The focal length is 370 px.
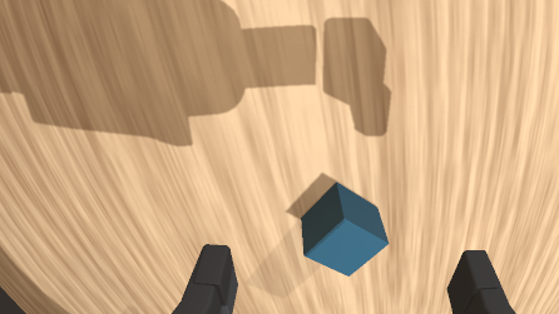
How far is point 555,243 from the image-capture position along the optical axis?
0.874 feet

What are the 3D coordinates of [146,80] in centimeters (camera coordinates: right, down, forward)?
(-7.4, -4.2, 19.2)

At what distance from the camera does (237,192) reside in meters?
0.23

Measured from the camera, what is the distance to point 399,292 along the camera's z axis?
292mm

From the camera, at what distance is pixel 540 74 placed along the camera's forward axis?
18.4 centimetres

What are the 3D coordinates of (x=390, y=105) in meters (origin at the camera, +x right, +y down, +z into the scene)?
(0.062, -0.029, 0.200)

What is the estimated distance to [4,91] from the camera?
19.1cm

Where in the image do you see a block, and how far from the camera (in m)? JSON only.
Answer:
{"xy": [342, 230], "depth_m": 0.201}

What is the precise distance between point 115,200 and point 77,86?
8.4 centimetres

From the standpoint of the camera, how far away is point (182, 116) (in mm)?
204

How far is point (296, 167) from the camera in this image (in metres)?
0.22

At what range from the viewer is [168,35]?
179mm
